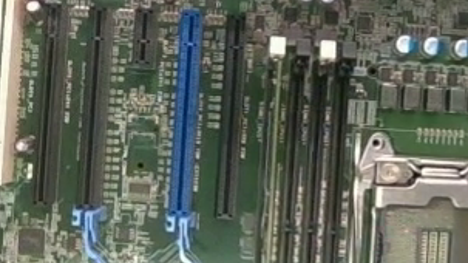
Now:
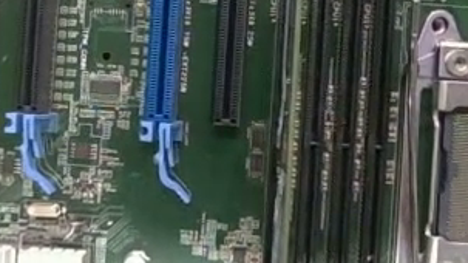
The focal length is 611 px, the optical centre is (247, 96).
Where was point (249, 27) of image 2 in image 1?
[242, 144]
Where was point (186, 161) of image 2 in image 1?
[197, 241]
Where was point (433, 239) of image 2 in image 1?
out of view
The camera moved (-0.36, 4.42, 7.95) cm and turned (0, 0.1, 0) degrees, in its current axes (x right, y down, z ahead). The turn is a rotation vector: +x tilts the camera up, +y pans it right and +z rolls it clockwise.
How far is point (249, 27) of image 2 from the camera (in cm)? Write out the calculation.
Match in image 1: (242, 144)
Lens distortion: small
With the camera's turn undone = (242, 144) rotated by (0, -0.1, 0) degrees = (241, 144)
Shift in y = 144 - 27 = 117 px
Pixels from centre = 144 - 96 = 48 px
Depth = (focal length * move down - pixels from centre * move ahead) / shift = (611 * 4.42 - 48 * 7.95) / 117 = (2700.62 - 381.6) / 117 = 2319.02 / 117 = 19.8 cm
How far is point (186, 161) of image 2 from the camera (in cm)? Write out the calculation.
Match in image 1: (197, 241)
Lens distortion: small
With the camera's turn undone = (197, 241) rotated by (0, -0.1, 0) degrees = (196, 241)
Shift in y = 241 - 161 = 80 px
Pixels from centre = 241 - 96 = 145 px
Depth = (focal length * move down - pixels from centre * move ahead) / shift = (611 * 4.42 - 145 * 7.95) / 80 = (2700.62 - 1152.75) / 80 = 1547.87 / 80 = 19.3 cm
